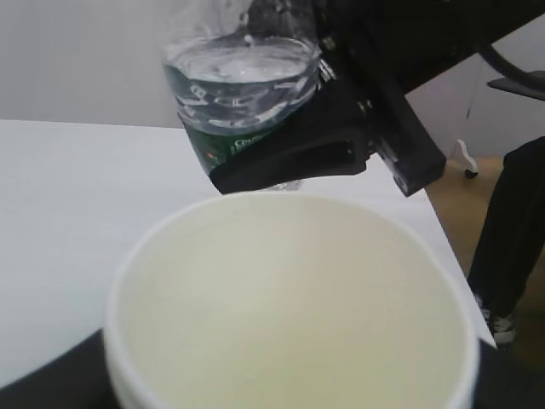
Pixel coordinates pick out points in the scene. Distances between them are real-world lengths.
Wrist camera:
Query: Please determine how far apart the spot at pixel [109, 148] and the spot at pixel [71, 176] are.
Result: Approximately 7.2 cm.
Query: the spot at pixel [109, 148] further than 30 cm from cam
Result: Yep.
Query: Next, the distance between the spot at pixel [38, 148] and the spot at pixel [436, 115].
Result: Approximately 211.1 cm.
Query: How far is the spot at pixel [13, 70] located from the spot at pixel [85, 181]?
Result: Approximately 34.7 cm.
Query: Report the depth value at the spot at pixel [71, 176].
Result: Approximately 43.2 cm.
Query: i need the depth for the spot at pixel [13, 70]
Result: Approximately 64.2 cm.
